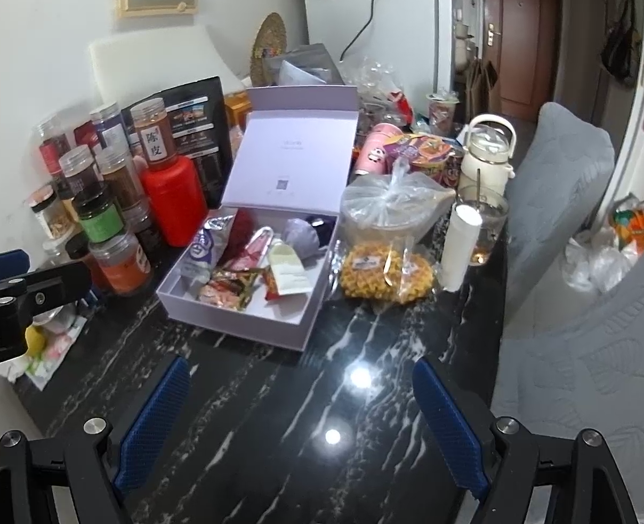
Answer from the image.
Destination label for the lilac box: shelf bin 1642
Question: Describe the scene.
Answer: A black marble-patterned table holds a lilac box of wrapped snacks, a clear bag of yellow-orange food, and a cluster of spice jars near a red container. A white kettle-like pot, a glass and other packages sit toward the back, with grey covered chairs on the right. Black gripper arms with blue pads reach in from the edges.

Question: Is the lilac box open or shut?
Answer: The lilac box is open, with its lid standing up.

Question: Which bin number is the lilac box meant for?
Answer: The lilac box is meant for shelf bin 1642.

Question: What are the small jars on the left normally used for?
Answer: Holding spices and seasonings

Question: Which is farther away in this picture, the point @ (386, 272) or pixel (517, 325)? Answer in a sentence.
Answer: Pixel (517, 325) is the more distant one.

